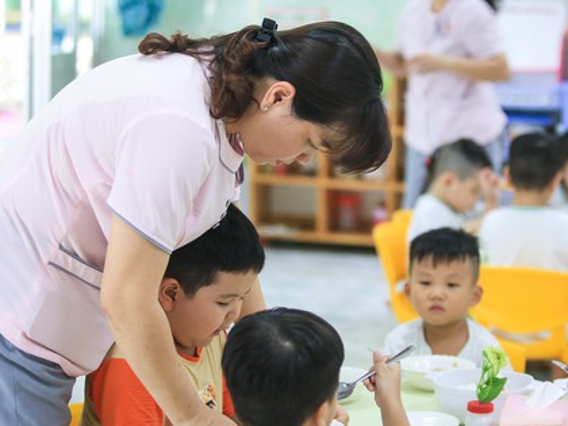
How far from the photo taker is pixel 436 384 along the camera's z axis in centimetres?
213

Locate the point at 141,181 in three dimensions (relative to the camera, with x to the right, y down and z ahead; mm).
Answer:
(-195, -43, 1515)

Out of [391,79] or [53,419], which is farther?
[391,79]

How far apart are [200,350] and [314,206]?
5.34 m

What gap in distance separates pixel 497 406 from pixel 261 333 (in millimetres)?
641

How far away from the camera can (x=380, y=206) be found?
6.95m

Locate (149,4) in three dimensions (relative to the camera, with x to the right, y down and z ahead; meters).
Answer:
(-0.82, -1.27, 6.73)

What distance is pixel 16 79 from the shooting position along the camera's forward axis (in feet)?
21.9

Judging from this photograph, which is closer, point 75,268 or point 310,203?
point 75,268

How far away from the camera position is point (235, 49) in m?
1.65

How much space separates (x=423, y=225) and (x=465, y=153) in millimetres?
364

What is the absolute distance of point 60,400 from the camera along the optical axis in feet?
5.99

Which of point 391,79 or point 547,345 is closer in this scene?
point 547,345

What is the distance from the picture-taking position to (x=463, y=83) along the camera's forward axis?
15.3 ft

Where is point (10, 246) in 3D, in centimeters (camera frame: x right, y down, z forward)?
(-42, 5, 172)

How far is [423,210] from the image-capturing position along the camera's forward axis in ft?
13.5

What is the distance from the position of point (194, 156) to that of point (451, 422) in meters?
0.78

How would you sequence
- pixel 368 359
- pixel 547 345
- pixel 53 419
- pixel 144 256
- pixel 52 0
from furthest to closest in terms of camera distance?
pixel 52 0 → pixel 368 359 → pixel 547 345 → pixel 53 419 → pixel 144 256

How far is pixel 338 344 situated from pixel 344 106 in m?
0.36

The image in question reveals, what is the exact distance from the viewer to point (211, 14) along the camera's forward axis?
7337 mm

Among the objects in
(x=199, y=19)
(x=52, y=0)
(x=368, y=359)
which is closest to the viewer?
(x=368, y=359)

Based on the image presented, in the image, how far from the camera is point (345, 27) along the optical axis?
1.66 m

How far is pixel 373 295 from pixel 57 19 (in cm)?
232
